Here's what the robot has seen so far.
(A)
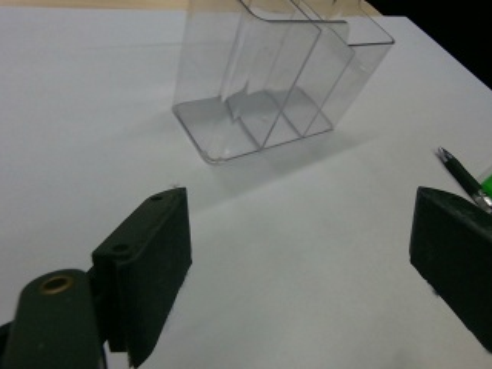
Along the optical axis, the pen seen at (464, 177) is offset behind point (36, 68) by 6.1 cm.
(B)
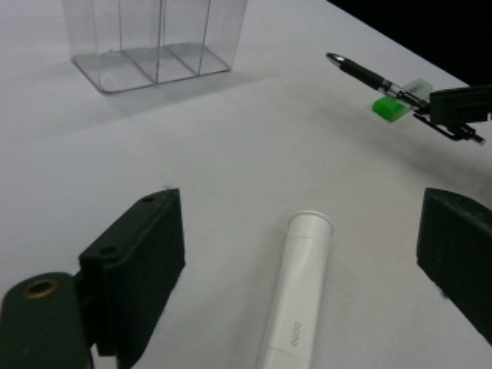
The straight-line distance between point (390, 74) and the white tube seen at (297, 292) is 37.1 cm.
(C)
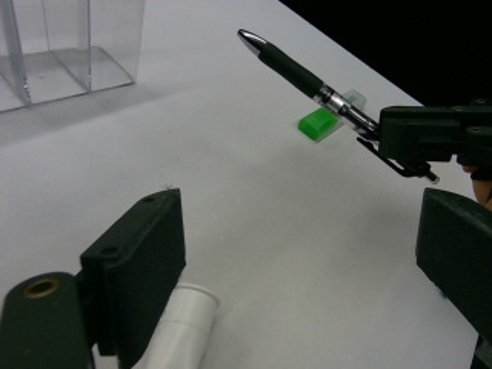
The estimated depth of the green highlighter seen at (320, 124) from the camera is 31.4 cm.
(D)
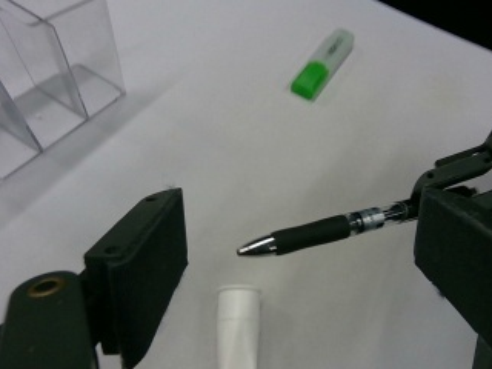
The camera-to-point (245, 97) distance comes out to 30.8 cm.
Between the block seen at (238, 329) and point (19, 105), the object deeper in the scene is point (19, 105).
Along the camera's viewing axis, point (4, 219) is 22.1 cm out.
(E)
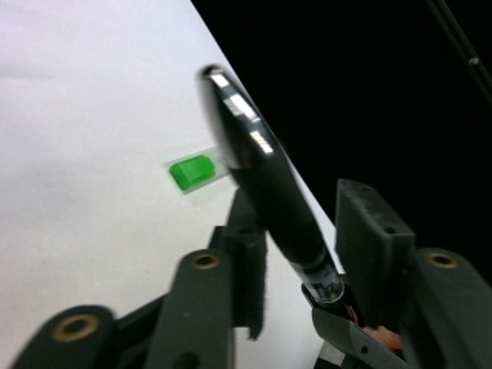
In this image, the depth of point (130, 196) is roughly 24.1 cm.
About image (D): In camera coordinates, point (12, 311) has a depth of 5.9 cm.
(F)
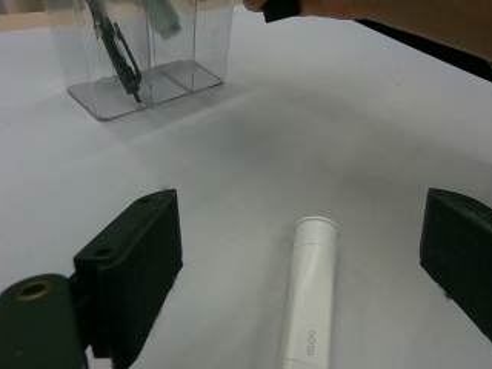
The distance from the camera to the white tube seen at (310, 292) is 15.2 cm.
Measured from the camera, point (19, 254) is 17.2 cm away.
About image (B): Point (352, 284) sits 18.5 cm from the camera.
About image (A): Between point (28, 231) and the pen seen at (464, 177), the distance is 32.8 cm.
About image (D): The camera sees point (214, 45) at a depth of 34.5 cm.
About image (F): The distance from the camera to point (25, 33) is 34.3 cm.
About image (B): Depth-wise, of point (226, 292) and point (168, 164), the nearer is point (226, 292).
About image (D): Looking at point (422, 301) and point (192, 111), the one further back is point (192, 111).
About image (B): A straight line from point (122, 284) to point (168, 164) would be 15.8 cm long.
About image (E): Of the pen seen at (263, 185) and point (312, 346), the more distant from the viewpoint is point (312, 346).
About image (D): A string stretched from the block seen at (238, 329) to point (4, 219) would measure 16.4 cm.
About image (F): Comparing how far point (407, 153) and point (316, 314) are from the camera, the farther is point (407, 153).
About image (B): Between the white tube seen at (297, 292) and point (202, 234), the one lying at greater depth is point (202, 234).
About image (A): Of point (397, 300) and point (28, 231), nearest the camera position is point (28, 231).
